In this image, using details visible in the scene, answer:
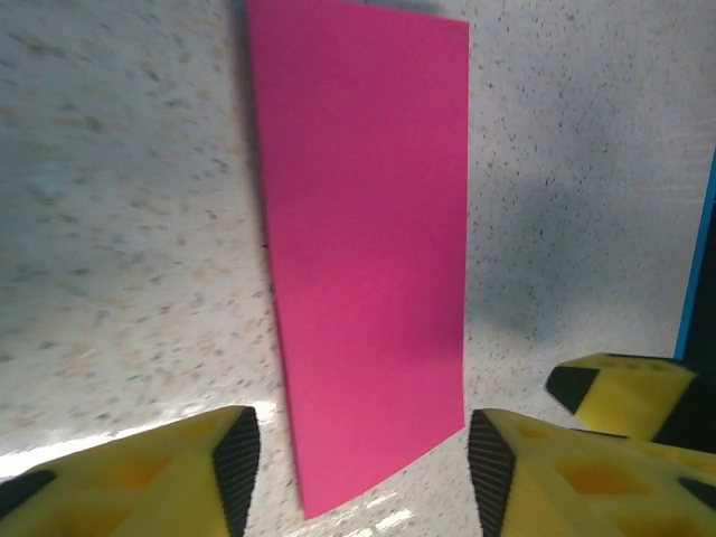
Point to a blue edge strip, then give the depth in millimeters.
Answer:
(697, 269), 554 millimeters

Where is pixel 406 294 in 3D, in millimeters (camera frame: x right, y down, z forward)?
(22, 12, 199)

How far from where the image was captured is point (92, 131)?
0.369 feet

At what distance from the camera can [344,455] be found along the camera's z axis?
0.190 meters

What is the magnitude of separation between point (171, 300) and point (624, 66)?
0.350m

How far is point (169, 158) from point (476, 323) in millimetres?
178

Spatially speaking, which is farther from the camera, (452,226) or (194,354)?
(452,226)

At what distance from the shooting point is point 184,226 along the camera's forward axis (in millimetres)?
131

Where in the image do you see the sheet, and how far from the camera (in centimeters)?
(365,247), 17.8 centimeters

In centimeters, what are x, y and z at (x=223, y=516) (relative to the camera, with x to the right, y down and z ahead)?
(-2.3, 4.2, 7.3)

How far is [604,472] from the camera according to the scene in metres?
0.068

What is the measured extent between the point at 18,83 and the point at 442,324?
185mm

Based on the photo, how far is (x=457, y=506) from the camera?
0.259 m

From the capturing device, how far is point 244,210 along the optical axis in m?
0.143

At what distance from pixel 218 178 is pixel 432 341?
13.1 cm

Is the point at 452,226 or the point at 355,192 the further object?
the point at 452,226

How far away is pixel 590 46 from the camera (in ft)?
0.910

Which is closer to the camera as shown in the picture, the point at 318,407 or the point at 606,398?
the point at 318,407

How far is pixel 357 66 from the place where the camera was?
6.38 inches
